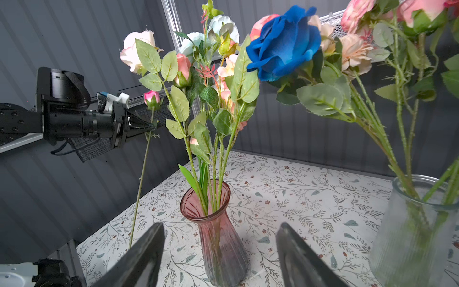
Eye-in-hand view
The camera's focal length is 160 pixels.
If an editor dragged the two together until they overlapped, respecting occlusion by depth, which of the deep blue rose located at [287, 44] or the pink rose located at [348, 24] would stay fully visible? Return JSON.

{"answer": "the deep blue rose"}

If you spun the picture half a turn, which of the deep blue rose located at [287, 44] or the pink vase located at [223, 251] would sit higher in the frame? Return JSON.

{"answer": "the pink vase"}

In pixel coordinates where y counts downward from the top row, which of the pink rose located at [348, 24] or the pink vase located at [223, 251] has the larger y value? Return JSON.

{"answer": "the pink vase"}

In a nearest-first ordering of the pink rose located at [348, 24] and the deep blue rose located at [287, 44] by distance from the camera, would placing the deep blue rose located at [287, 44] first be wrong or correct? Return JSON.

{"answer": "correct"}

